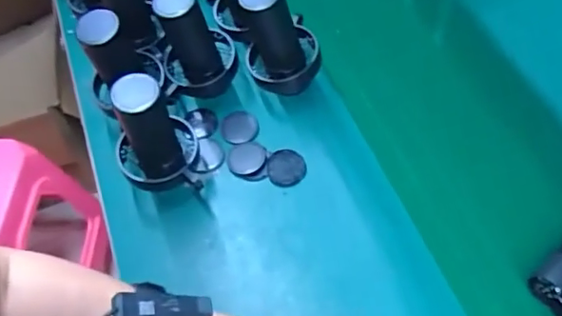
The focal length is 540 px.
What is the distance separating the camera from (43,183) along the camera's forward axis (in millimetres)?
1181

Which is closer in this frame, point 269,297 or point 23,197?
point 269,297

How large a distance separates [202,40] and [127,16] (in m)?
0.103

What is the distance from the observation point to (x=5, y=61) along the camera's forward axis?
1.694 meters

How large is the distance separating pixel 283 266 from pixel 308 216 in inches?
2.85

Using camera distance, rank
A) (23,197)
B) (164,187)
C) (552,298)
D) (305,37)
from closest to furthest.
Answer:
(552,298) → (164,187) → (305,37) → (23,197)

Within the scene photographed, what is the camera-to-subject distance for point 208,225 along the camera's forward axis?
67.3 cm

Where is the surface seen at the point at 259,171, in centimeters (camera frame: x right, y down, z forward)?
(-2.8, 1.9, 70.1)

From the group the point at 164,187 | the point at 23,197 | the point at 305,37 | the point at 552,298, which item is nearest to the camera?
the point at 552,298

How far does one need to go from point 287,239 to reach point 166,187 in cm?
16.0

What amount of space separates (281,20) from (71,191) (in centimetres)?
80.0

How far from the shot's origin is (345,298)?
606 mm

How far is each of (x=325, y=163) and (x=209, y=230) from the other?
0.566 feet

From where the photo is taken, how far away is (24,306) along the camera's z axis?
1.285 feet

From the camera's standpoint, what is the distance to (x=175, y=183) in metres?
0.664

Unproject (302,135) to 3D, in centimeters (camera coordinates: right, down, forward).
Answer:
(3.0, -2.9, 72.9)

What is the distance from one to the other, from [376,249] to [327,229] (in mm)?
62

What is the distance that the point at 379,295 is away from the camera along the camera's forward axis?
61.0cm

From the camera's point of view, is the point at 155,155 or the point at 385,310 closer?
the point at 385,310

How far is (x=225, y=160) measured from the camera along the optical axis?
71.7cm

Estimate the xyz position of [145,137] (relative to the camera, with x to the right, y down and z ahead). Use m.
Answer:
(-0.165, -0.024, 0.665)

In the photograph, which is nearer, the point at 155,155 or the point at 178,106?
the point at 155,155

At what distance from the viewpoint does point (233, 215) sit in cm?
67.3
